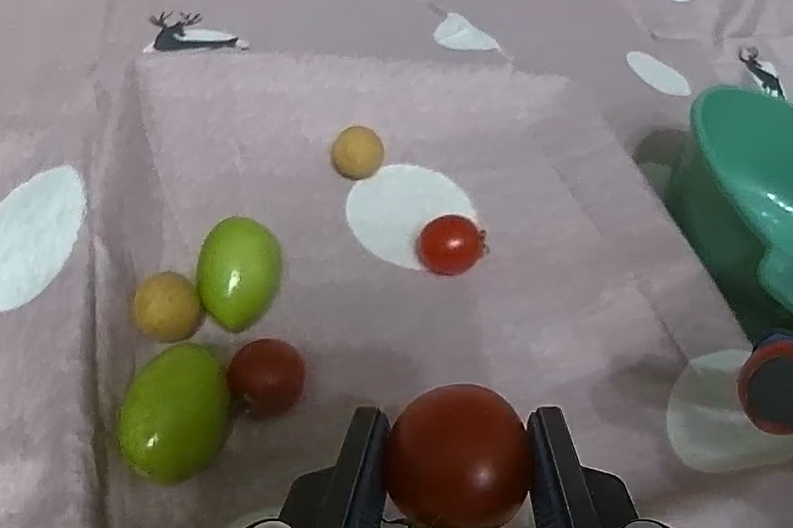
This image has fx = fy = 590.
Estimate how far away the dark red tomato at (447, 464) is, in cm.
11.1
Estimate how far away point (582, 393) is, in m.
0.250
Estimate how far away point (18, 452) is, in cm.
14.4
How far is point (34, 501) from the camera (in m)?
0.135
